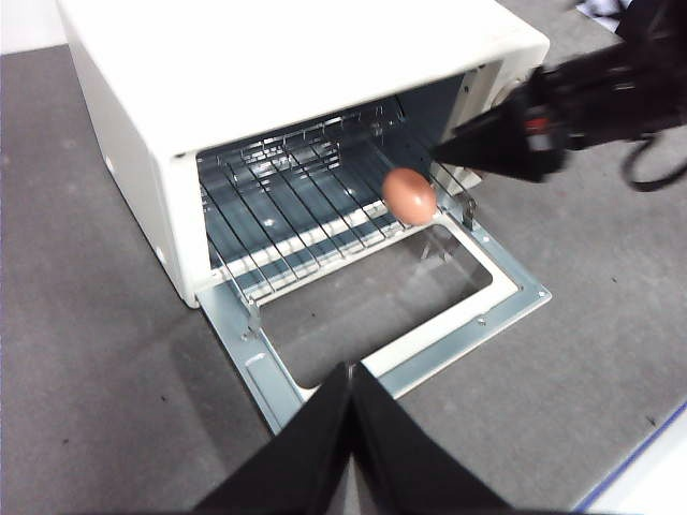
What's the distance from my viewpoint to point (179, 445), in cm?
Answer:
Somewhere near 38 centimeters.
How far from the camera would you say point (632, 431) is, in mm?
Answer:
Its depth is about 444 millimeters.
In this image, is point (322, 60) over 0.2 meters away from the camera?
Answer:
Yes.
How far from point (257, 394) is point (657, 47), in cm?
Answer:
35 centimeters or so.
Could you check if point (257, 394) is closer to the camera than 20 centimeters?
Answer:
No.
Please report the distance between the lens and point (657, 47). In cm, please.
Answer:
Its depth is about 29 centimeters.
